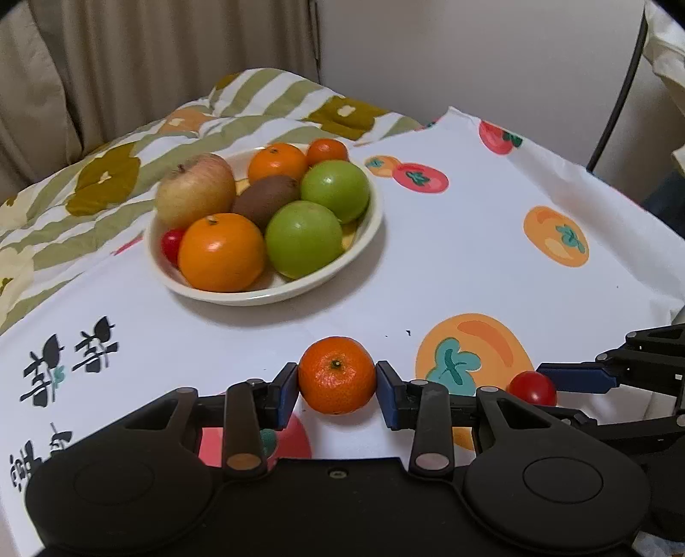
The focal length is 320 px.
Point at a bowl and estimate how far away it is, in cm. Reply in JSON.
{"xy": [262, 294], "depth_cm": 18.7}
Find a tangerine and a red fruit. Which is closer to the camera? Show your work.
Tangerine: pixel (336, 374), depth ≈ 13.6 cm
Red fruit: pixel (534, 387), depth ≈ 15.7 cm
Compare the depths: 13.6 < 15.7
Answer: tangerine
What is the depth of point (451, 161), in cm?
34.4
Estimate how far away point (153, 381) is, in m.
0.189
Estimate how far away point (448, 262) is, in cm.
24.7
